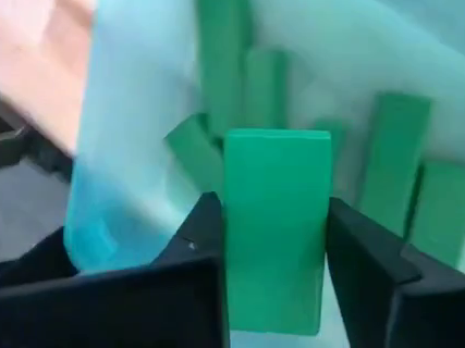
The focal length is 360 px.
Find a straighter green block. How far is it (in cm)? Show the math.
Position in the image: (223, 9)
Edges: (199, 64), (243, 62)
Span in pixels = sqrt((243 - 199)^2 + (64 - 62)^2) = 44 px
Physical span: about 2.4 cm
Depth = focal length * physical span / span in pixels = 360 * 2.4 / 44 = 19.6 cm
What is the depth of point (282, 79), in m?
0.18
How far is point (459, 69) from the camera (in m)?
0.16
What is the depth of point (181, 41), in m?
0.20
